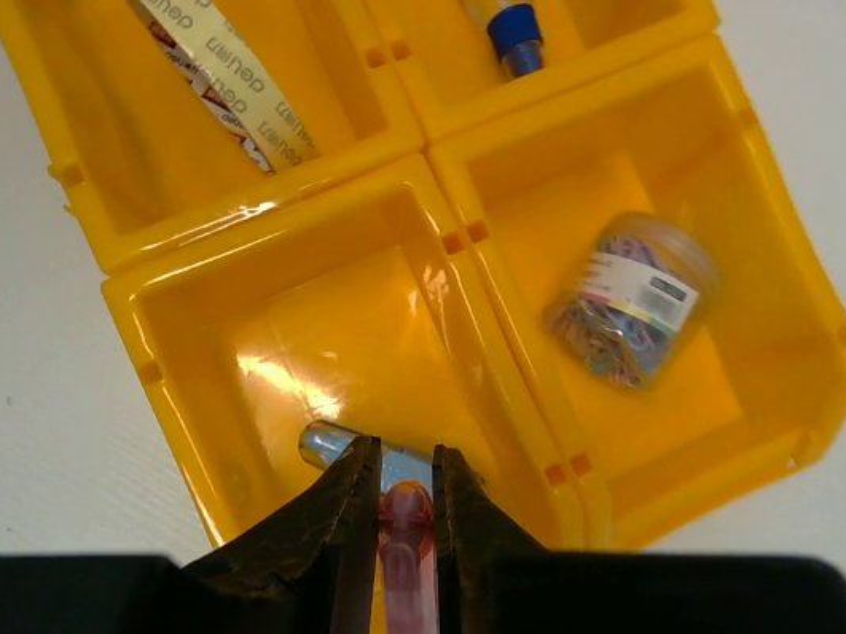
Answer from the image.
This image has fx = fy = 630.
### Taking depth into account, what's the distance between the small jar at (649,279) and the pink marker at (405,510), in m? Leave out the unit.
0.157

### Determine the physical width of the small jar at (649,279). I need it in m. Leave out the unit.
0.047

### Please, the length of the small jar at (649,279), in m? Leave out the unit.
0.069

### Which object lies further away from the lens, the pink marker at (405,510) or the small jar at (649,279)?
small jar

